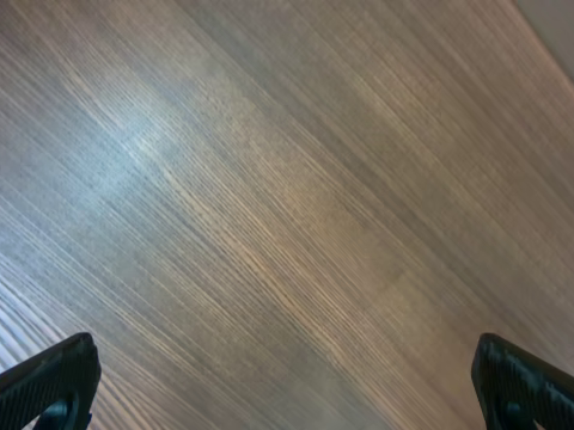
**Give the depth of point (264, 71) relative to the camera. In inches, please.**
13

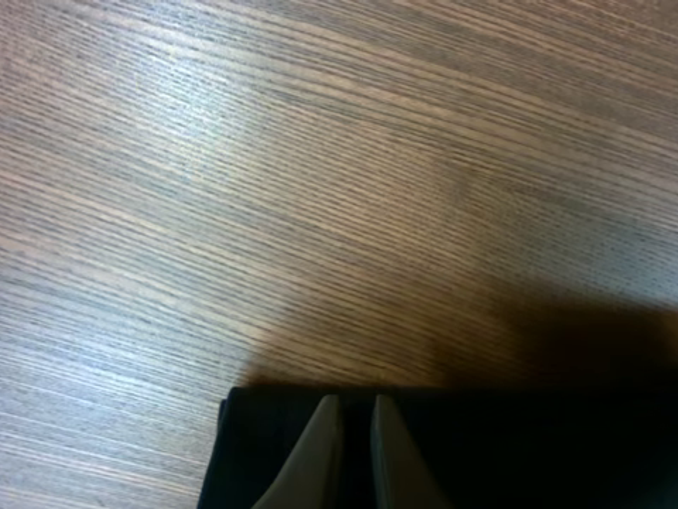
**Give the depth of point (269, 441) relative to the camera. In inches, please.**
8

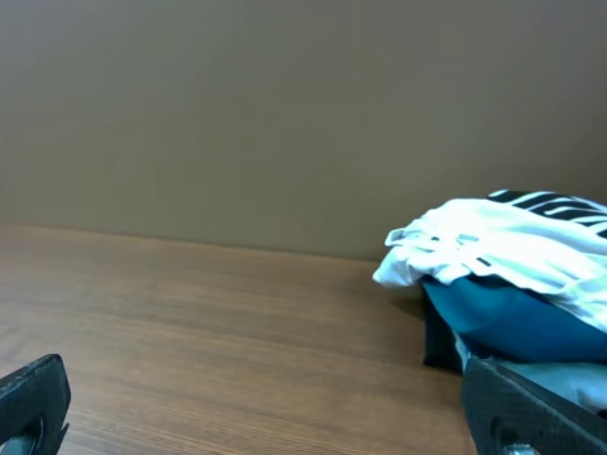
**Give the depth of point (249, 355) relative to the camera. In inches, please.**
17

